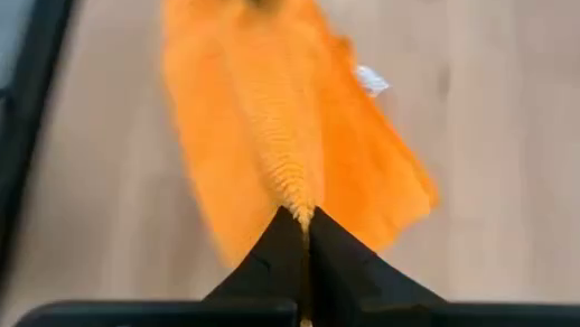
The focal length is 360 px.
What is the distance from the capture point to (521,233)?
0.741ft

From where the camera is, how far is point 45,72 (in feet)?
0.693

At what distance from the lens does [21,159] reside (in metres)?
0.199

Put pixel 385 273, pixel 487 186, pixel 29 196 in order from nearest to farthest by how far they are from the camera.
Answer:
pixel 385 273
pixel 29 196
pixel 487 186

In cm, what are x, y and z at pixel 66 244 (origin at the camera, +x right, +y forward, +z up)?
(-12.5, 19.5, -4.6)

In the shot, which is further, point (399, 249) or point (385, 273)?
point (399, 249)

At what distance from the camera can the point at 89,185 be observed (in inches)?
8.01

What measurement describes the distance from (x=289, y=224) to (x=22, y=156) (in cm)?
19.0

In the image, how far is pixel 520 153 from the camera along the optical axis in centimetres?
23.7

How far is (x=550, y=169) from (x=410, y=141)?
92mm

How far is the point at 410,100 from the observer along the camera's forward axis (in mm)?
237

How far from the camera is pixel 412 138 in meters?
0.231

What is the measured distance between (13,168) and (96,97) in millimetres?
61

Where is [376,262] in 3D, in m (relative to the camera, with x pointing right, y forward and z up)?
(0.017, 0.072, -0.019)

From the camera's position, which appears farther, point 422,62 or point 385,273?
point 422,62

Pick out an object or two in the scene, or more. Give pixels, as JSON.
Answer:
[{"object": "ridge", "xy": [279, 131]}]

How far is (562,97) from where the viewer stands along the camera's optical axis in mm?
250

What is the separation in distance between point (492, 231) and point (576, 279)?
2.21 inches
